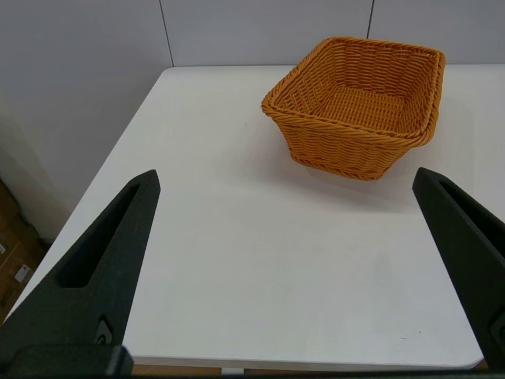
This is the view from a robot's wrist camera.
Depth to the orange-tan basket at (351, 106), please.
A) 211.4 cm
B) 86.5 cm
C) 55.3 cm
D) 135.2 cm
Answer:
C
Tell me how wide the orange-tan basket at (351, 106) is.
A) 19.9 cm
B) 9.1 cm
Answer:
A
